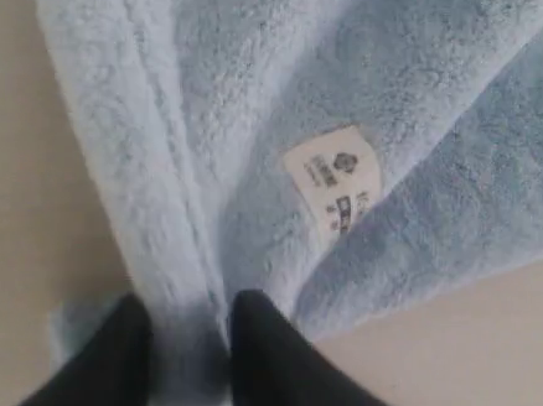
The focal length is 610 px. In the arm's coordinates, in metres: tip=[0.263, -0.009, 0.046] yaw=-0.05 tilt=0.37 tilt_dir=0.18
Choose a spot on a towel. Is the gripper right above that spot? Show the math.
Towel: pixel (332, 123)
Going straight down, the gripper lands at: (196, 362)
Gap right in the picture ≈ 0.052 m
Gap up in the picture ≈ 0.040 m
Picture right, in the arm's axes = (cos(yaw), sin(yaw)) = (cos(-0.05), sin(-0.05)) = (0.999, -0.050)
Picture up, in the arm's axes = (-sin(yaw), cos(yaw)) = (0.050, 0.999)
Move = gap right * picture right + gap up * picture up = 0.052 * (0.999, -0.050) + 0.040 * (0.050, 0.999) = (0.054, 0.037) m
Target = tip + move = (0.263, -0.009) + (0.054, 0.037) = (0.317, 0.028) m
Distance to move = sqrt(0.054^2 + 0.037^2) = 0.065 m
Lined up (within 0.02 m)? 0.065 >= 0.02, so no
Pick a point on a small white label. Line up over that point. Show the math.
Small white label: pixel (335, 170)
Going straight down, the gripper lands at: (196, 362)
Gap right in the picture ≈ 0.051 m
Gap up in the picture ≈ 0.029 m
Picture right, in the arm's axes = (cos(yaw), sin(yaw)) = (cos(-0.05), sin(-0.05)) = (0.999, -0.050)
Picture up, in the arm's axes = (-sin(yaw), cos(yaw)) = (0.050, 0.999)
Move = gap right * picture right + gap up * picture up = 0.051 * (0.999, -0.050) + 0.029 * (0.050, 0.999) = (0.052, 0.026) m
Target = tip + move = (0.263, -0.009) + (0.052, 0.026) = (0.315, 0.017) m
Distance to move = sqrt(0.052^2 + 0.026^2) = 0.058 m
Lined up already (within 0.02 m)? 0.058 >= 0.02, so no
